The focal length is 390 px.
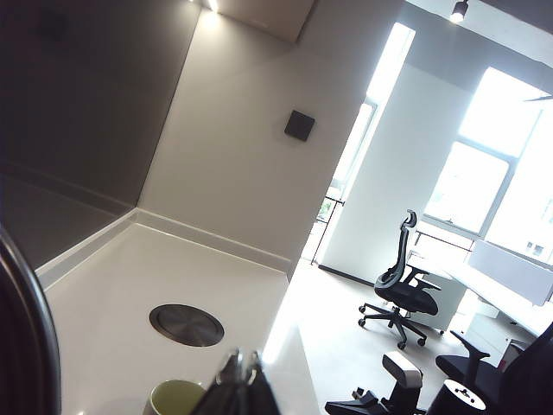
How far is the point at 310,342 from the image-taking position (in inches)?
106.14

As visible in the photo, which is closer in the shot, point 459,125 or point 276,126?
point 276,126

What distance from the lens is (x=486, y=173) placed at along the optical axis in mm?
4322

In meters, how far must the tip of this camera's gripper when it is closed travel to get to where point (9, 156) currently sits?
0.620

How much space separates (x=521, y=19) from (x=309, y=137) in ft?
9.315

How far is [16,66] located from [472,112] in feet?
14.510

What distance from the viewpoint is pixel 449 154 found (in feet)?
13.748

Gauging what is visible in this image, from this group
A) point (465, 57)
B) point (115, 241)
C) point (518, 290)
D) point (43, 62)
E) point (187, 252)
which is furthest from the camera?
point (465, 57)

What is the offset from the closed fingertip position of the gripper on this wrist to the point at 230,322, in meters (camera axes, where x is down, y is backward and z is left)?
(0.235, -0.844, 0.119)

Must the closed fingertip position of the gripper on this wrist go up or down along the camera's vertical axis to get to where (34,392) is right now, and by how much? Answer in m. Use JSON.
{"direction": "down", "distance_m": 0.033}

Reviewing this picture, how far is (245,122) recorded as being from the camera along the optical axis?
133.6cm

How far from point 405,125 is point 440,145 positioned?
1.425ft

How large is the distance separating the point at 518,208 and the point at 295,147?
404.5cm

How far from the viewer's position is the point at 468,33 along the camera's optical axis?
3.927 metres

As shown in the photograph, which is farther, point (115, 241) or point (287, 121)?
point (287, 121)

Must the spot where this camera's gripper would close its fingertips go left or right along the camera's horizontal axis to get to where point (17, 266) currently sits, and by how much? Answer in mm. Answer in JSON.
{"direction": "left", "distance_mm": 89}

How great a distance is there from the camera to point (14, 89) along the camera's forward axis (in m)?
0.530

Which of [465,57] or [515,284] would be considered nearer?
[515,284]

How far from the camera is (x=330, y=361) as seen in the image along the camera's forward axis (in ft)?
8.327

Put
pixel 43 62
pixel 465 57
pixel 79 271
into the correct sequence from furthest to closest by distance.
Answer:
pixel 465 57 → pixel 79 271 → pixel 43 62

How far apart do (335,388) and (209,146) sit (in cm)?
164.2

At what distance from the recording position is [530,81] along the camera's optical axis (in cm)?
405.4

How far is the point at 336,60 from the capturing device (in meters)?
1.303

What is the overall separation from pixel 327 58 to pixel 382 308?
3.027 m

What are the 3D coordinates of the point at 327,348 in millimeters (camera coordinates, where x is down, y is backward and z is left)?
(962, -2695, -296)

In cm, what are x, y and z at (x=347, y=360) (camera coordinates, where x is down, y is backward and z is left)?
(101.9, -264.8, -43.0)

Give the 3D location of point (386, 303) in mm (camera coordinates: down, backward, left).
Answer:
(959, -3988, -1043)
